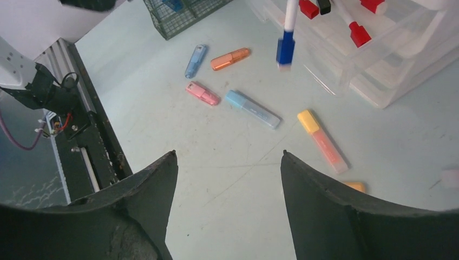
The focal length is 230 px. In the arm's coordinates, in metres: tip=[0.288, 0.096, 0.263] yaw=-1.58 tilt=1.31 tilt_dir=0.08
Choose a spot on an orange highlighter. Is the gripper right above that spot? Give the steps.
Orange highlighter: at (308, 121)
Where the gripper would land: (278, 200)
Gap right in the image ≈ 0.061 m
Gap up in the image ≈ 0.122 m
Image right, in the arm's axes = (cos(yaw), sin(yaw)) = (cos(-1.58), sin(-1.58)) = (-0.009, -1.000)
Image up, in the arm's axes = (-sin(yaw), cos(yaw)) = (1.000, -0.009)
Move = gap right · image right + gap up · image up = 0.061 · (-0.009, -1.000) + 0.122 · (1.000, -0.009) = (0.121, -0.062) m
Goal = tip + move = (0.288, 0.096) + (0.121, -0.062) = (0.409, 0.034) m
Length of the move = √(0.121² + (-0.062)²) = 0.136 m
Lined up (within 0.02 m)? 0.136 ≥ 0.02, so no
